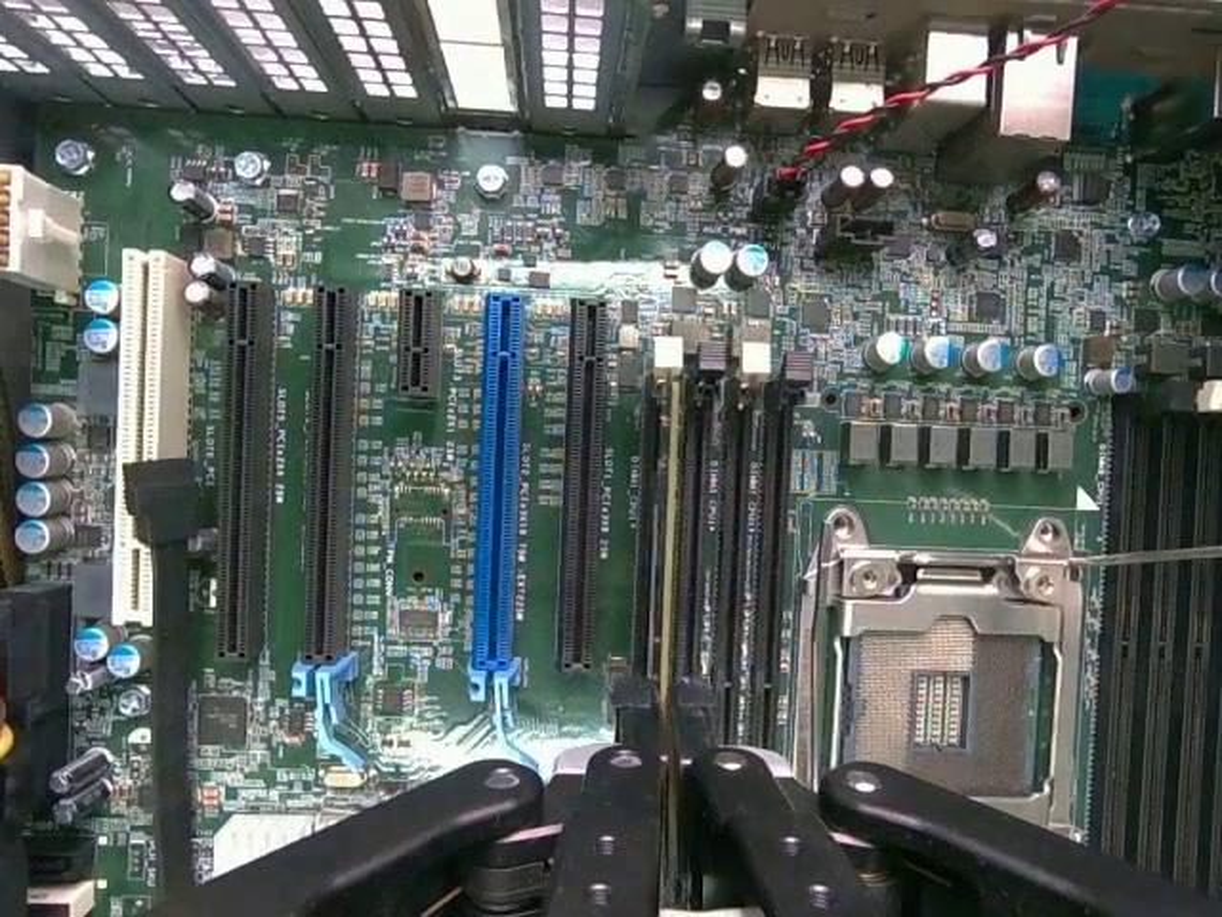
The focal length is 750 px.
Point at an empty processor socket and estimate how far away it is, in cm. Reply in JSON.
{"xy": [944, 698], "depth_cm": 19.4}
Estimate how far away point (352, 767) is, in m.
0.187
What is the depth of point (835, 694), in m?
0.189
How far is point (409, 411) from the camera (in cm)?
18.6
